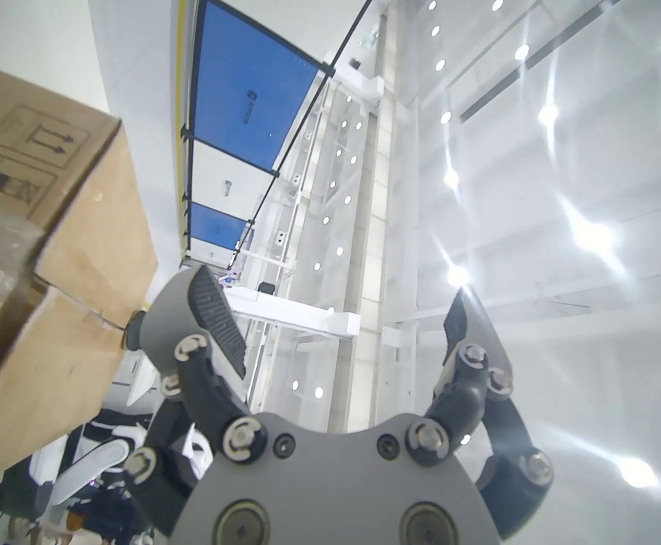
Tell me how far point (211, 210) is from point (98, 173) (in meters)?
4.56

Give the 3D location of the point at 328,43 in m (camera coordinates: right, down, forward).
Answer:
(-0.067, -1.762, 1.806)

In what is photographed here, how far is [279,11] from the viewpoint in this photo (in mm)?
1641

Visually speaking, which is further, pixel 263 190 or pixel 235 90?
pixel 263 190

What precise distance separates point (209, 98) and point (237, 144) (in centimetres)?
54.4

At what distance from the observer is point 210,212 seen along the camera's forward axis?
13.826ft

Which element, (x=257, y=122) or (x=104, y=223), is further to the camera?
(x=257, y=122)

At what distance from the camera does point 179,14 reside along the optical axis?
5.162 feet

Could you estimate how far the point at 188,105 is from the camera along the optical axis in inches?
95.22

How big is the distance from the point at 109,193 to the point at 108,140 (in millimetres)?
45

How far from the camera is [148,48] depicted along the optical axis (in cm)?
143.6

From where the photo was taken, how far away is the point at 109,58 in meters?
1.15

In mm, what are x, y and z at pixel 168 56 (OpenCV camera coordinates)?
(-1270, -1628, 1717)

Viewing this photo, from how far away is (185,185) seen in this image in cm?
357.0

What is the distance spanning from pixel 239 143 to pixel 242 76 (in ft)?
2.58

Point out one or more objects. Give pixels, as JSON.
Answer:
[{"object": "box", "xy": [67, 258]}]

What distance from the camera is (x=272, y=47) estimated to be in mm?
1871
